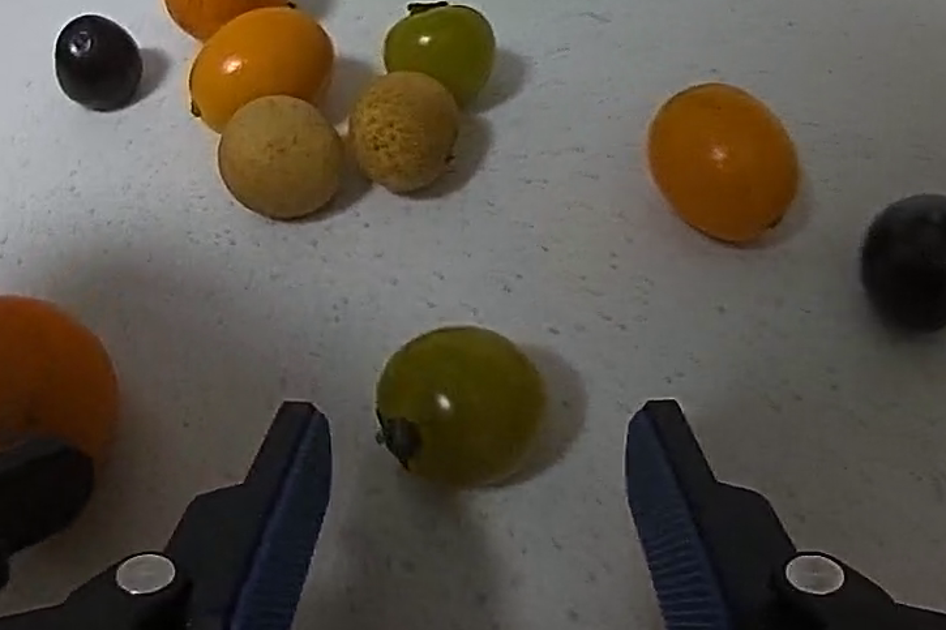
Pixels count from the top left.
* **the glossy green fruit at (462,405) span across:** 28 mm
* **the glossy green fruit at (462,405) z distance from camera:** 124 mm
